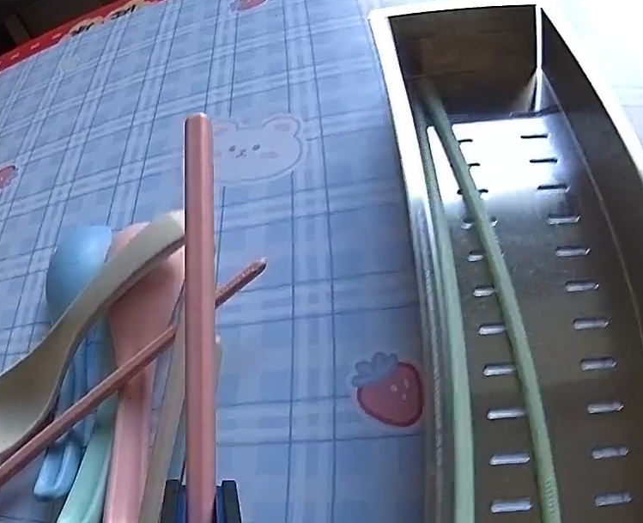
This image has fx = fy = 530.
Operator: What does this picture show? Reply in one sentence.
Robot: A gripper's view of a table with a blue plaid covering, where pink chopsticks and several pastel spoons lie on the left and a slotted metal tray holding two green chopsticks stands on the right.
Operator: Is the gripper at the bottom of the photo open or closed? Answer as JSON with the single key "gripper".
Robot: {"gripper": "closed"}
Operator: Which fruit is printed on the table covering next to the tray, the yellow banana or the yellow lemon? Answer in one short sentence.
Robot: Neither, the fruit printed there is a red strawberry.
Operator: Given 3 inches, is the long dusty-pink chopstick at (197, 337) nearer the camera than that? Reply YES or NO.
Robot: NO
